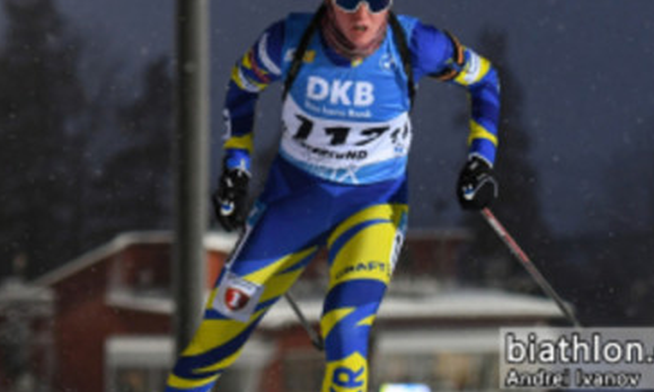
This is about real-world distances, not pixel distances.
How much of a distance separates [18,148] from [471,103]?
1191 inches

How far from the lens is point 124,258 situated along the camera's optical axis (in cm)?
1974

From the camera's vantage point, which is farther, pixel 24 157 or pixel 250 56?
pixel 24 157

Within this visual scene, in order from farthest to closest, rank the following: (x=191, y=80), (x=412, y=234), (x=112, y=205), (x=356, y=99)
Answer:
(x=112, y=205) > (x=412, y=234) > (x=191, y=80) > (x=356, y=99)

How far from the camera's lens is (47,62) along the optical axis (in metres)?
34.5

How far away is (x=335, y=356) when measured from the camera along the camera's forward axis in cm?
390

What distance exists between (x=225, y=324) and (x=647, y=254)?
36028 mm

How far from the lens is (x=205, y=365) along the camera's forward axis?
4.18 m

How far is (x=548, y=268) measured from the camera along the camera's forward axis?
37319 millimetres

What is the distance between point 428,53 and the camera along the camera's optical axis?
13.4 ft

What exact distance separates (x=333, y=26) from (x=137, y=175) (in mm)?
29950

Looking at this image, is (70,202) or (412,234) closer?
(412,234)

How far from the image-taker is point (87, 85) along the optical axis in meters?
35.5

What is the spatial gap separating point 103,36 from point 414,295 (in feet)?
71.4

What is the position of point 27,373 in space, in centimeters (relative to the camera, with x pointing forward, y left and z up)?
(2020, 495, -293)

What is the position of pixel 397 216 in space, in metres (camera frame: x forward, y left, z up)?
(4.06, -0.23, -0.07)

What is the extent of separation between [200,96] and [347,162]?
6.38ft

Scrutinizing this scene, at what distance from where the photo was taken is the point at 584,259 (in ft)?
129

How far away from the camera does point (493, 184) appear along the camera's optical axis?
13.4ft

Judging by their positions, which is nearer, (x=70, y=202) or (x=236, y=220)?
(x=236, y=220)

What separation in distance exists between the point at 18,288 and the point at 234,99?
52.4 ft

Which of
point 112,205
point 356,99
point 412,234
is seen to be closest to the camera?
point 356,99

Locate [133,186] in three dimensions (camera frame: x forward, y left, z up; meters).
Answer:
(33.15, 5.21, 0.27)
